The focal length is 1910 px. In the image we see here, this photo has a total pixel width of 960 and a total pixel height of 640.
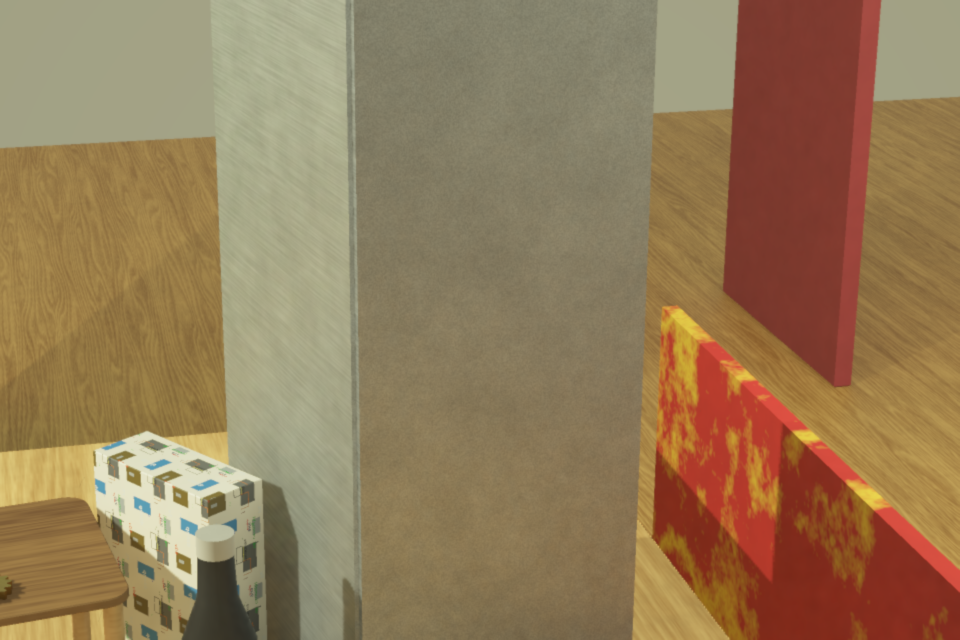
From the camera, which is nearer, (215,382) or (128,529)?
(128,529)

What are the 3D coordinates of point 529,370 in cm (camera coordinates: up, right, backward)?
(-3.9, 3.9, -149.3)

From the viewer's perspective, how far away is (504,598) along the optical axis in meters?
1.552

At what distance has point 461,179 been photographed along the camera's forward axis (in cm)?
141.5

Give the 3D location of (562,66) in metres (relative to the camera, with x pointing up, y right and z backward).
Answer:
(0.189, 0.061, -1.422)

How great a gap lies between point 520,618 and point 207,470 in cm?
30.0

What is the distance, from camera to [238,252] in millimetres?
1651

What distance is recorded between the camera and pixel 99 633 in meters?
1.792

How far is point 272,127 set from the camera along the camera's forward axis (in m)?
1.522

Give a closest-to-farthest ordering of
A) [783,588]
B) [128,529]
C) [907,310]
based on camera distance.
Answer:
[128,529] → [783,588] → [907,310]

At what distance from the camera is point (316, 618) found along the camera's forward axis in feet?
5.226

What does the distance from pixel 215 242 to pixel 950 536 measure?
2.316 metres

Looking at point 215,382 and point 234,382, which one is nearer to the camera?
point 234,382

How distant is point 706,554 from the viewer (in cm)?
226.3

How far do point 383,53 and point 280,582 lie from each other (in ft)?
1.754

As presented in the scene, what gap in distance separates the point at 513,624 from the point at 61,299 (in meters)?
3.233

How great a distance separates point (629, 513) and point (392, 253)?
329 mm

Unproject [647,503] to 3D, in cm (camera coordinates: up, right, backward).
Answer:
(-34.1, 31.1, -355.3)

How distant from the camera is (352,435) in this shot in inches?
57.11

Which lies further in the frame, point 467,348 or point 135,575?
point 135,575

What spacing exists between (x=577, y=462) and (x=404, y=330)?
0.665 feet

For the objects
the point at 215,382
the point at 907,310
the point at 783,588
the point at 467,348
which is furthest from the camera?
the point at 907,310

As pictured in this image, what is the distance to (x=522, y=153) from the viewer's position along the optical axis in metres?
1.431
